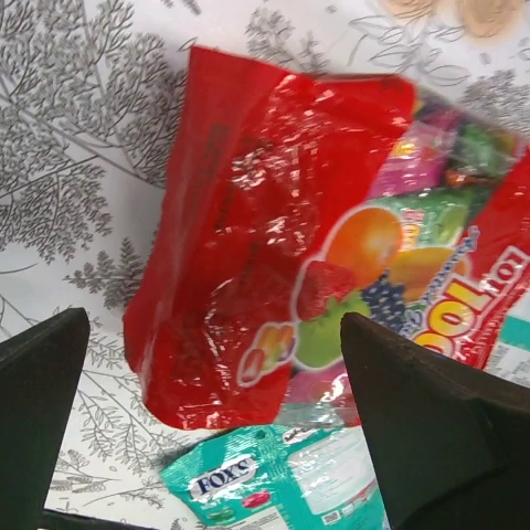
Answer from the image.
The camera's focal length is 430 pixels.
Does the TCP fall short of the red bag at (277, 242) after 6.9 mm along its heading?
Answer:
Yes
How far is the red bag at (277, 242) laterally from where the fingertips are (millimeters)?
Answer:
About 21 mm to the right, I think.
